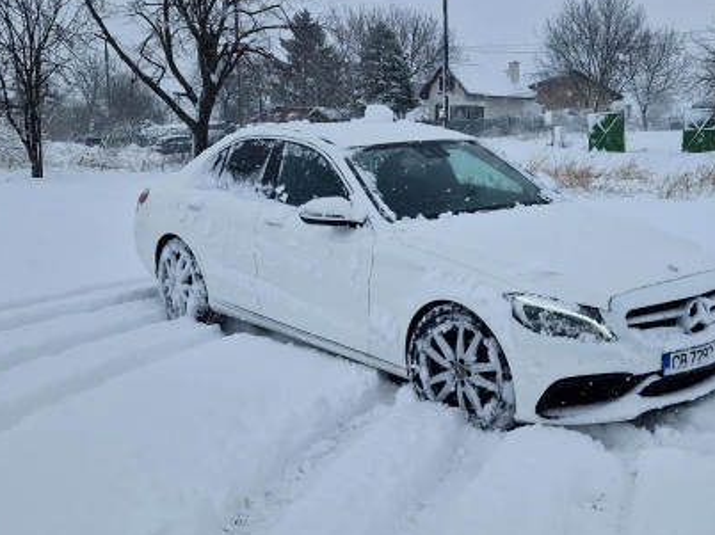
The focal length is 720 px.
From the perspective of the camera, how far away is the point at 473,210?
421 centimetres

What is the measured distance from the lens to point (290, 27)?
27.3m

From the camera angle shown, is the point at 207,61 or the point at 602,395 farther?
the point at 207,61

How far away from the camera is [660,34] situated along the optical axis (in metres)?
55.5

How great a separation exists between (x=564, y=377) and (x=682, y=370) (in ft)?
1.97

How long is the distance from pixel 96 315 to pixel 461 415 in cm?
327

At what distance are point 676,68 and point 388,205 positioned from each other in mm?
59670

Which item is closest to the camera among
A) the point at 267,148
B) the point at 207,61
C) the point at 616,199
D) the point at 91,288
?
the point at 267,148

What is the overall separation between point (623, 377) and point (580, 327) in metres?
0.31

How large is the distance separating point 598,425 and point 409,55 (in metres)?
61.3

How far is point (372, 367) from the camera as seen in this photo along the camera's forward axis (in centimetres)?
410

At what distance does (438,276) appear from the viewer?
359 cm

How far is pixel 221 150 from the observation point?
5450mm

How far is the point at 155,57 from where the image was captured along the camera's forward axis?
28276 mm

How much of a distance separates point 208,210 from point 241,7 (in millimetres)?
24395

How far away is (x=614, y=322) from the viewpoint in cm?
314

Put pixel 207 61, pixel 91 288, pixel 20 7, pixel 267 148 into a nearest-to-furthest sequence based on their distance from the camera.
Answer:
pixel 267 148 → pixel 91 288 → pixel 20 7 → pixel 207 61

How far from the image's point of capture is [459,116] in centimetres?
6212

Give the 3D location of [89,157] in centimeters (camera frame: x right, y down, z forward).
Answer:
(-1068, -451, 3121)

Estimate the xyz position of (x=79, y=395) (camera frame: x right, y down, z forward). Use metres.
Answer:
(-1.43, 0.67, 4.06)

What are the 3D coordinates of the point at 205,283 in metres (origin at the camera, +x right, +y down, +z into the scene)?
(-1.03, 0.11, 5.23)

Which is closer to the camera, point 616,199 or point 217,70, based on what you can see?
point 616,199

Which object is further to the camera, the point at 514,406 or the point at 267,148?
the point at 267,148
